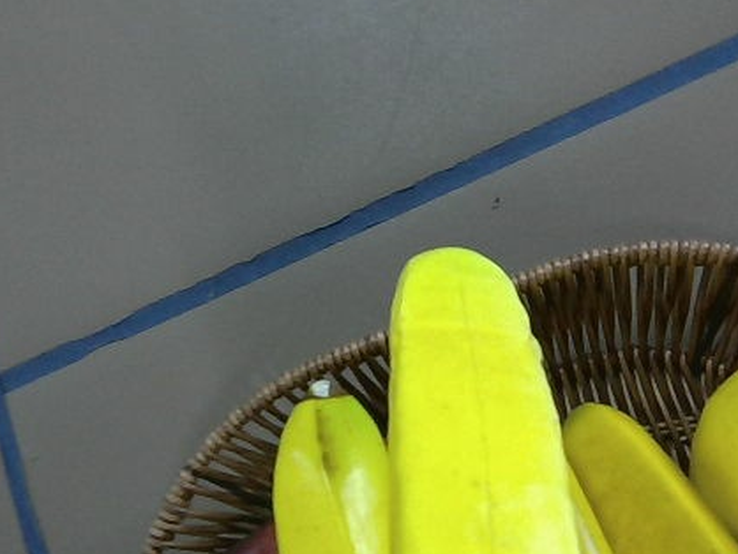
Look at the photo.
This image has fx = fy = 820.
Is the spot at x=285, y=470 nearer to the camera than the spot at x=557, y=205, or the other way round? Return JSON.
=> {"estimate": "spot at x=285, y=470"}
At what distance from the camera does the spot at x=302, y=321 appear, in inches? Round it. Return JSON.
=> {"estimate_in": 14}
am i right that the spot at x=666, y=11 is further from camera than the spot at x=92, y=48
Return JSON.
=> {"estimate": false}
